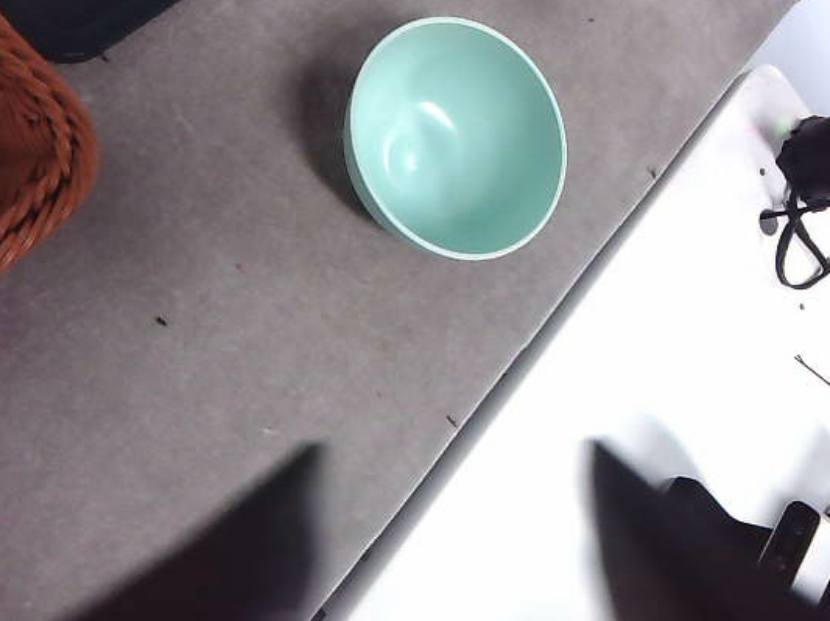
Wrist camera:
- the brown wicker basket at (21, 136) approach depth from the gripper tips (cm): 16.2
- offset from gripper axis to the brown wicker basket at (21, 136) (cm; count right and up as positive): [-16.3, 3.2]
